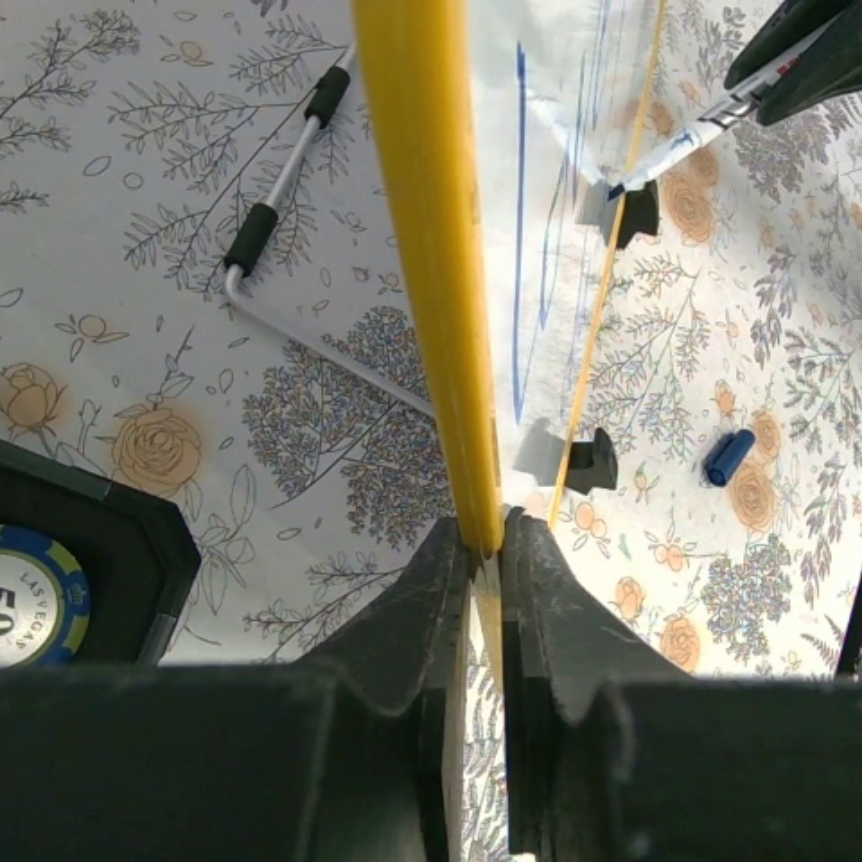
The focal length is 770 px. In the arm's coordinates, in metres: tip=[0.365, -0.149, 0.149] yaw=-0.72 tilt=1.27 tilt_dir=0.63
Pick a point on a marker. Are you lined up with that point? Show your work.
Marker: pixel (733, 108)
Where the gripper would land if lowered vertically: (260, 604)
Gap right in the image ~ 0.096 m
Gap up in the image ~ 0.153 m
Image right, in the arm's axes = (cos(yaw), sin(yaw)) = (cos(-0.72), sin(-0.72)) = (0.752, -0.659)
Image up, in the arm's axes = (-sin(yaw), cos(yaw)) = (0.659, 0.752)
Move = gap right * image right + gap up * image up = 0.096 * (0.752, -0.659) + 0.153 * (0.659, 0.752) = (0.173, 0.052) m
Target = tip + move = (0.365, -0.149) + (0.173, 0.052) = (0.538, -0.097) m
Distance to move = sqrt(0.173**2 + 0.052**2) = 0.181 m
Lined up (within 0.02 m)? 0.181 >= 0.02, so no
